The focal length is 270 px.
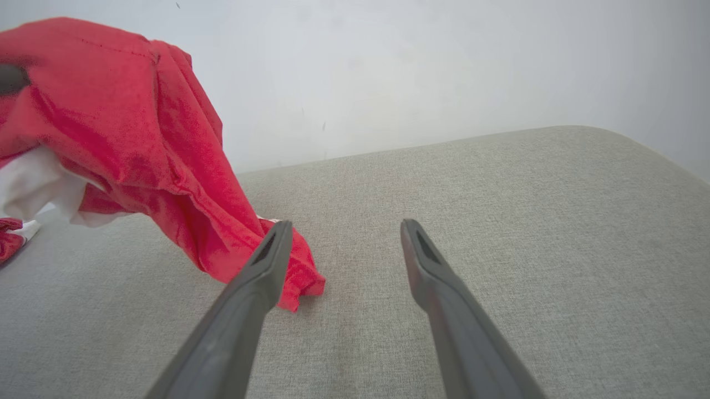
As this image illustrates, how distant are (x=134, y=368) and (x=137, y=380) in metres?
0.011

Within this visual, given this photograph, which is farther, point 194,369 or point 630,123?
point 630,123

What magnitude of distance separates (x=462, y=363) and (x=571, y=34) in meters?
0.584

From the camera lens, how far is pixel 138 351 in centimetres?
19.9

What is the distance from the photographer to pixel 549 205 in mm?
247

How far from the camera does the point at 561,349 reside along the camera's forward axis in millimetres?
156

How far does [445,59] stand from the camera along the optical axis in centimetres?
46.1

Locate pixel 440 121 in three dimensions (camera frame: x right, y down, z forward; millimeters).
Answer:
(171, -147, 525)

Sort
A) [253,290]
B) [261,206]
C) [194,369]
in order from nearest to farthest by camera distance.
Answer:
1. [194,369]
2. [253,290]
3. [261,206]

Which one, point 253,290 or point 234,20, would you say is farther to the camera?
point 234,20

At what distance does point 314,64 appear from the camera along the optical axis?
474 millimetres

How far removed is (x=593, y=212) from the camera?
233mm

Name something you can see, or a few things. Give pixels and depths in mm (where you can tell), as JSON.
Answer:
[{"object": "cushion", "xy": [499, 222], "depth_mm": 239}, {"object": "garment", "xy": [111, 110]}]

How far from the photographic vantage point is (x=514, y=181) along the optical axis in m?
0.283

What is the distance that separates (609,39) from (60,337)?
31.90 inches

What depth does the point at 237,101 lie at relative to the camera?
0.516 metres

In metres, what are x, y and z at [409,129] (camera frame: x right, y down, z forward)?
(0.113, -0.134, 0.537)
